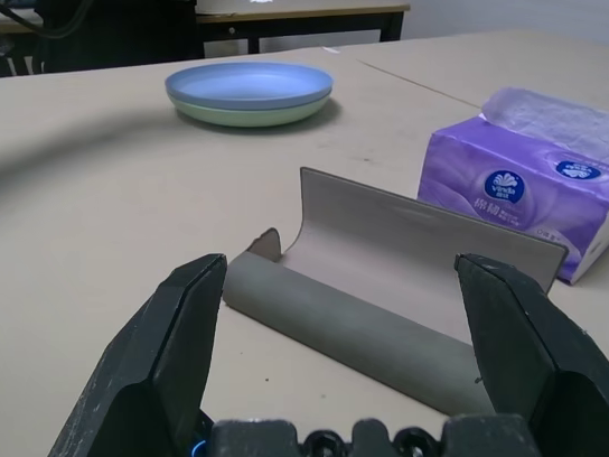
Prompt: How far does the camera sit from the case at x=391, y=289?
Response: Around 262 millimeters.

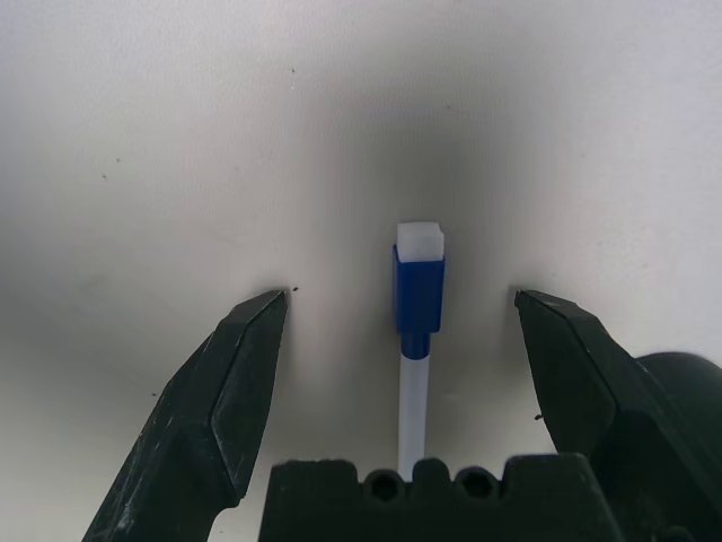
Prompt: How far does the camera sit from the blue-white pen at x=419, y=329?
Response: Around 127 millimeters.

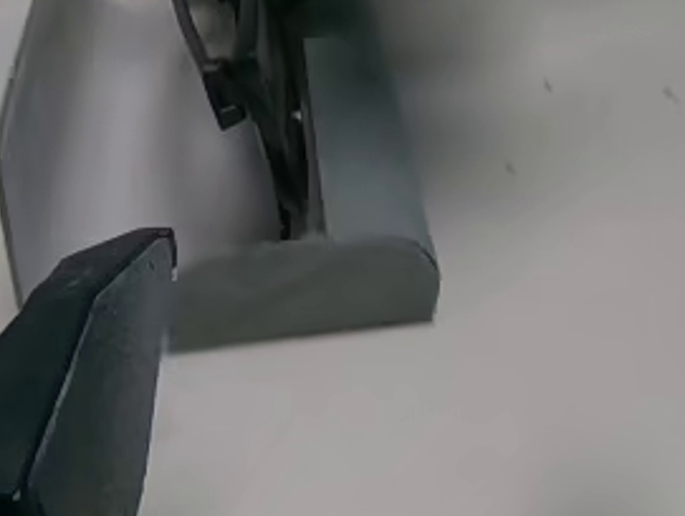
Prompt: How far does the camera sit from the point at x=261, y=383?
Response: Around 205 millimeters.

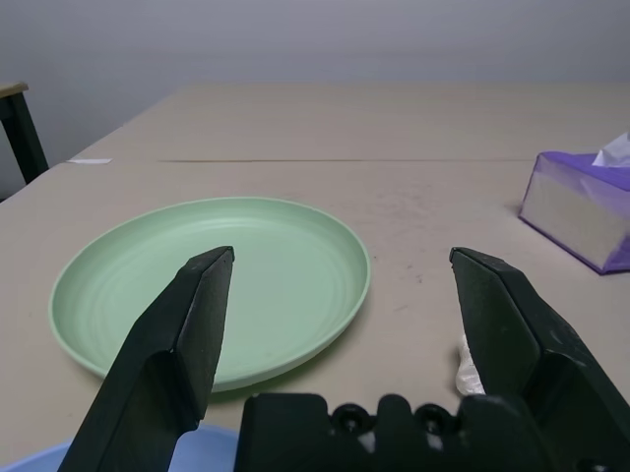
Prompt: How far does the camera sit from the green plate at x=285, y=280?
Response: Around 267 millimeters.

